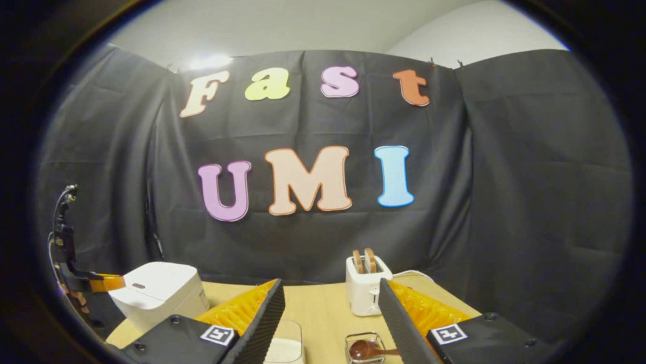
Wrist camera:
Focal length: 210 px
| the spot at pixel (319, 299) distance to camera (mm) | 577 |
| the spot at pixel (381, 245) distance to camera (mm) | 773 |
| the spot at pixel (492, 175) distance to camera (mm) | 673 |
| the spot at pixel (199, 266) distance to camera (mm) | 761 |
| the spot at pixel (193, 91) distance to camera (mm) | 796 |
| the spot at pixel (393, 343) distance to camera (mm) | 312 |
